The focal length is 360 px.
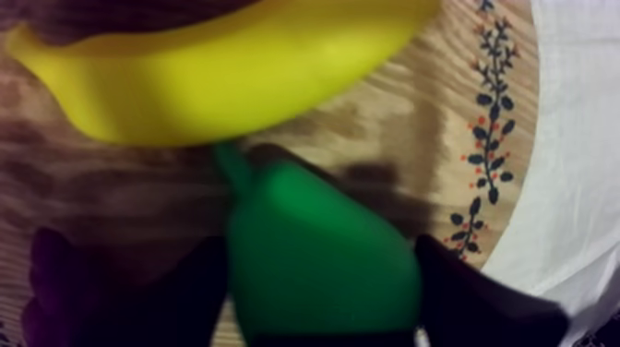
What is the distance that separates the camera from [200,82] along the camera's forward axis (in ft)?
0.27

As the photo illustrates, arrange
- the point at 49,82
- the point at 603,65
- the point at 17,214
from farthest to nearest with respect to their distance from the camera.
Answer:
the point at 603,65 → the point at 17,214 → the point at 49,82

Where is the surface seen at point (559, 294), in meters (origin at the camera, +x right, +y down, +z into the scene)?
(0.203, 0.096, 0.226)

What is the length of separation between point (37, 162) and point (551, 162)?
0.815 ft

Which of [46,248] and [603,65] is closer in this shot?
[46,248]

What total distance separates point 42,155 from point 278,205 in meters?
0.10

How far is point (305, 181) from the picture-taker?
10.7 cm

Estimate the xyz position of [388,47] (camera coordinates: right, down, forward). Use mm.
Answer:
(20, -32, 84)

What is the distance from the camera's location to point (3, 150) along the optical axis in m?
0.11

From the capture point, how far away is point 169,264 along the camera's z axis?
0.464 ft

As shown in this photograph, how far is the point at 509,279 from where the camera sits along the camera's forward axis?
0.644ft

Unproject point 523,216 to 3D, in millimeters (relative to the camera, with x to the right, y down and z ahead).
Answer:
(121, 23, 175)

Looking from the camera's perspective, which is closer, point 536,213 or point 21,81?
point 21,81

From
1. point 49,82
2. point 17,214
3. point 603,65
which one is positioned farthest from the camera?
point 603,65

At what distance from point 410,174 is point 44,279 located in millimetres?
150

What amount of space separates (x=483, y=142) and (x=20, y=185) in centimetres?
19.7

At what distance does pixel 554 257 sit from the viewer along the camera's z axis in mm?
200

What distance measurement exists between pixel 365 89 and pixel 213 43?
0.06 meters

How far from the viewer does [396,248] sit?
10.0cm

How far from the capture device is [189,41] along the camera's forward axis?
83mm

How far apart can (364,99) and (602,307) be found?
14.99 inches

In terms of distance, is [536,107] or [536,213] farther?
[536,213]

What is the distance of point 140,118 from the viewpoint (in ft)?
0.28
